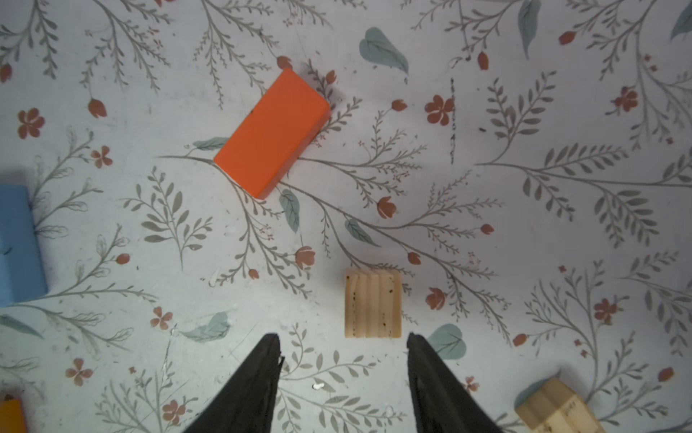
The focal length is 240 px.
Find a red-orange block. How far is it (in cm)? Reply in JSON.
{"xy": [272, 131], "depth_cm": 12.5}
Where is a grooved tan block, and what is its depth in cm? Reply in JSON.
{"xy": [372, 303], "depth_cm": 12.3}
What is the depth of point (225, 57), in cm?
14.0
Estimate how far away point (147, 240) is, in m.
0.14
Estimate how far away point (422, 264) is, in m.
0.14
